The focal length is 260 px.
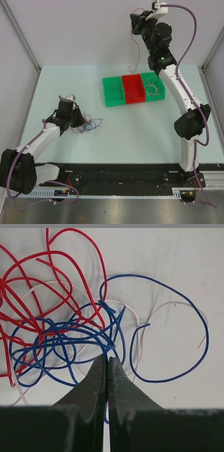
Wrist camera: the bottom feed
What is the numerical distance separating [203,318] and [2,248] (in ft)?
0.67

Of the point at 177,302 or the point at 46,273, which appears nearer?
the point at 46,273

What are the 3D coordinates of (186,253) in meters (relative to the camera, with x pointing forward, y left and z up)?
(0.238, -0.071, 0.084)

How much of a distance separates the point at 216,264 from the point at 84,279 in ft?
0.48

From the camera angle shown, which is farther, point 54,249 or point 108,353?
point 108,353

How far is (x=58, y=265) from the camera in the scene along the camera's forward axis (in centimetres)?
19.0

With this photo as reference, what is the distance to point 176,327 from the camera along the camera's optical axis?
254 mm

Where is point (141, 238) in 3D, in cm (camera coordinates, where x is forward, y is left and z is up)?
(21.4, -2.5, 8.9)

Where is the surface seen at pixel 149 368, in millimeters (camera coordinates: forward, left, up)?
(252, -37, -28)

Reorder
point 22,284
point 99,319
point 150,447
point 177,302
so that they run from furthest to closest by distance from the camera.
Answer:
1. point 177,302
2. point 99,319
3. point 22,284
4. point 150,447

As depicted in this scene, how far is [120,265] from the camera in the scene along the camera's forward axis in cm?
21.2

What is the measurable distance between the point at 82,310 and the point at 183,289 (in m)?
0.11

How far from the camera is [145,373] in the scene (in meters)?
0.25

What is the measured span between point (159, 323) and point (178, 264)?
59 mm

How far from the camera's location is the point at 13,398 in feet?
0.66

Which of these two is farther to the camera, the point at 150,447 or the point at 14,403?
the point at 14,403

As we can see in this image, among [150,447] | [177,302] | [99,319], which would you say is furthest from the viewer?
[177,302]

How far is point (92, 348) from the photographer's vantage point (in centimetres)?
22.0

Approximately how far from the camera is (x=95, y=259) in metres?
0.20

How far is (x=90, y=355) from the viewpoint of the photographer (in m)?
0.22

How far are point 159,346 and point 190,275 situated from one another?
76mm

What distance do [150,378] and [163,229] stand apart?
0.14m

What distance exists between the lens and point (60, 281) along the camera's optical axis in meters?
0.19
